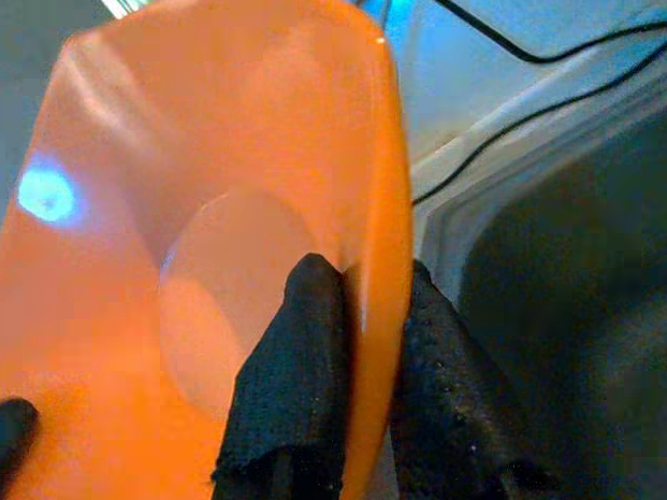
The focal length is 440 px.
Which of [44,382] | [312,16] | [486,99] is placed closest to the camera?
[312,16]

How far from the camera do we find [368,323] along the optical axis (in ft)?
0.230

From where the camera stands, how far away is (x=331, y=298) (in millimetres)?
75

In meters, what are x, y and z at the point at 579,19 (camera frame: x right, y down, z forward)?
(0.210, -0.197, 0.365)

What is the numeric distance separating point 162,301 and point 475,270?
223 millimetres

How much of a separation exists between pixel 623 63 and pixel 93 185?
1.341 ft

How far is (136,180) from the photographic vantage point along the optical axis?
0.611 ft

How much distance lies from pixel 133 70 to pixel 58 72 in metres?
0.036

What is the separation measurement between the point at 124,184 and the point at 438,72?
13.14 inches

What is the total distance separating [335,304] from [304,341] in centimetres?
1.2

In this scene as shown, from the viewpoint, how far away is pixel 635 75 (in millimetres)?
354

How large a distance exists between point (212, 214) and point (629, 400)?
0.336 m

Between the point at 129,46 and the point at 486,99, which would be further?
the point at 486,99

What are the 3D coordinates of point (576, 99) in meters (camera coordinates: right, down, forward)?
(0.216, -0.134, 0.380)

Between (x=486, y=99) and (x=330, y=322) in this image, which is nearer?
(x=330, y=322)

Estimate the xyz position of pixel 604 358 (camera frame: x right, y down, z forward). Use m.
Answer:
(0.219, 0.088, 0.348)

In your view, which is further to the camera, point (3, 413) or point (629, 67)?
point (629, 67)

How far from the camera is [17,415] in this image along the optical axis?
0.554ft

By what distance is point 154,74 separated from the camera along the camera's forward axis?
6.31 inches

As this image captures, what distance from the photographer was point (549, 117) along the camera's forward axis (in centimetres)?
39.6

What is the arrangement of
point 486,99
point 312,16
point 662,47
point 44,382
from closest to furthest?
point 312,16 < point 44,382 < point 662,47 < point 486,99

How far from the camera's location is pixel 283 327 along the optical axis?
6.9cm

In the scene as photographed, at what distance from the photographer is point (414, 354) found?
6.5 cm
